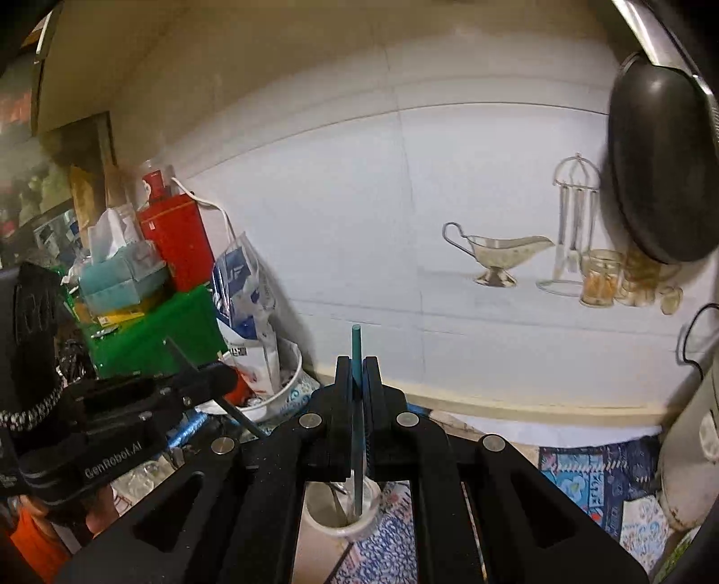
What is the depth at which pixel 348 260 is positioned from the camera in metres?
0.391

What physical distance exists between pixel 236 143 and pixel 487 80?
0.367 metres

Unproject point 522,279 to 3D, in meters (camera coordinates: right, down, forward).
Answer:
(0.206, -0.021, 0.287)

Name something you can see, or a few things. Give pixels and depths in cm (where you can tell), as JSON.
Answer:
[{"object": "thin teal stick", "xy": [356, 346]}, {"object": "pale cup", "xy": [339, 520], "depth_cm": 27.1}]

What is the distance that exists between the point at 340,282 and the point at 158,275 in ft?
1.188

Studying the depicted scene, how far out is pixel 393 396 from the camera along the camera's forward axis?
0.301 ft

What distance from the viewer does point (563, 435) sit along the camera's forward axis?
1.035 ft

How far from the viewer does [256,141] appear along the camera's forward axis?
0.351 meters

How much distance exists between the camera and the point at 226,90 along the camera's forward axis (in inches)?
12.51

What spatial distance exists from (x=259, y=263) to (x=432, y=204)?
12.53 inches

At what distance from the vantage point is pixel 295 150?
0.335m

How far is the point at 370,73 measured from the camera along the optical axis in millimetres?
238

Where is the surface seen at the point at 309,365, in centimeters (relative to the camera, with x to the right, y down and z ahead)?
(-8.7, 14.2, 56.4)

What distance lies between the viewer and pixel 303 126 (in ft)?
1.017

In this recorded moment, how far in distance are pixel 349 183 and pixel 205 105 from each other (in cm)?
31.7

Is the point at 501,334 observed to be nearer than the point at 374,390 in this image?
No

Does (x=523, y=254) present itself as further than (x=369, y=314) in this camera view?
No

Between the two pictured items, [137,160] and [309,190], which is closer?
[309,190]
